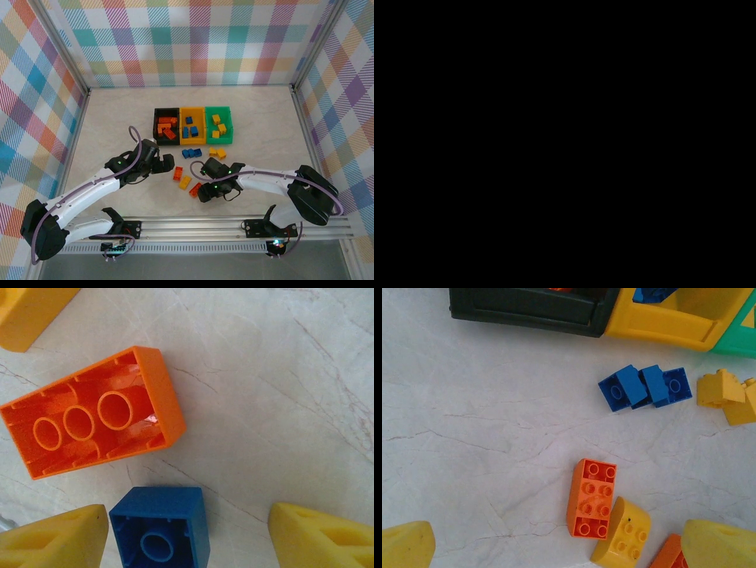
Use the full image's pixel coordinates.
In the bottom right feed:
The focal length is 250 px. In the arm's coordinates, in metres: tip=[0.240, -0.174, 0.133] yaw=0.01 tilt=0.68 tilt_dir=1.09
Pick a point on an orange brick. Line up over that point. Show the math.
Orange brick: at (593, 498)
Spot straight below the gripper: (506, 502)
Error right in the image: about 0.068 m
Error up in the image: about 0.003 m
Image right, in the arm's axes = (cos(yaw), sin(yaw)) = (cos(0.01), sin(0.01)) = (1.000, 0.010)
Image up, in the arm's axes = (-sin(yaw), cos(yaw)) = (-0.010, 1.000)
Move = error right * image right + error up * image up = 0.068 * (1.000, 0.010) + 0.003 * (-0.010, 1.000) = (0.068, 0.004) m
Goal = tip + move = (0.240, -0.174) + (0.068, 0.004) = (0.308, -0.170) m
Distance to move = sqrt(0.068^2 + 0.004^2) = 0.068 m
Already lined up (within 0.02 m)? 0.068 >= 0.02, so no
